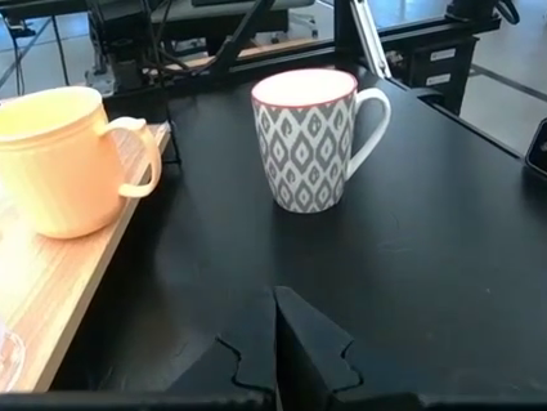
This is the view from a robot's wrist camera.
What's the grasp width for the yellow mug near [62, 157]? A rough figure will do.
The yellow mug near [62, 157] has a width of 4 in.

What's the z-distance of the yellow mug near [62, 157] from the camera? A rough figure will do.
The depth of the yellow mug near [62, 157] is 11 in.

